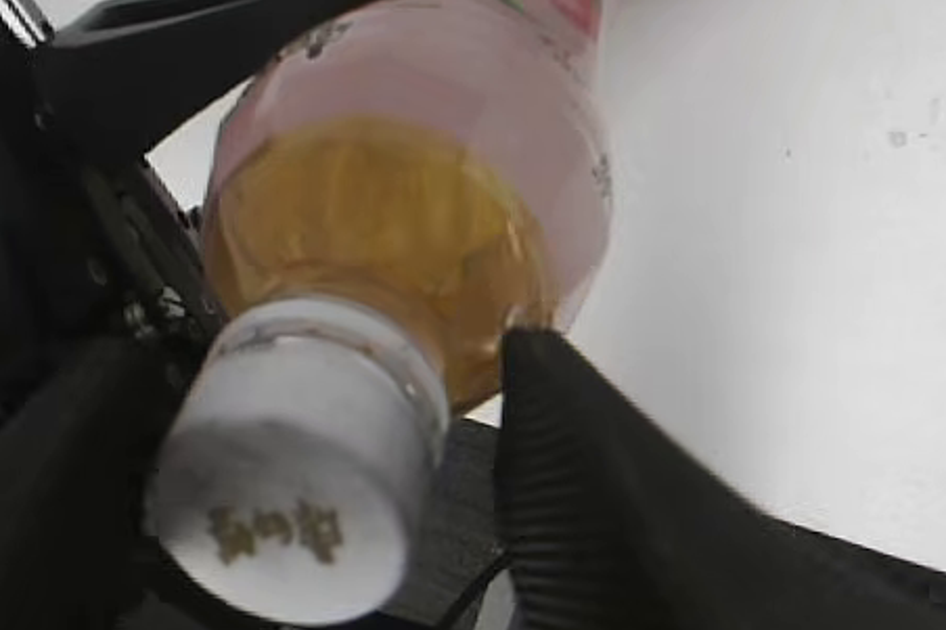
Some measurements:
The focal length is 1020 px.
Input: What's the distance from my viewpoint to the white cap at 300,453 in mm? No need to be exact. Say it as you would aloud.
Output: One hundred one millimetres.
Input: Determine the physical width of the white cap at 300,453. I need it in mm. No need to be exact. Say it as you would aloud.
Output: Twenty-six millimetres.
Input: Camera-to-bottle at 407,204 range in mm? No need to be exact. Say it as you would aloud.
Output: One hundred twenty-eight millimetres.
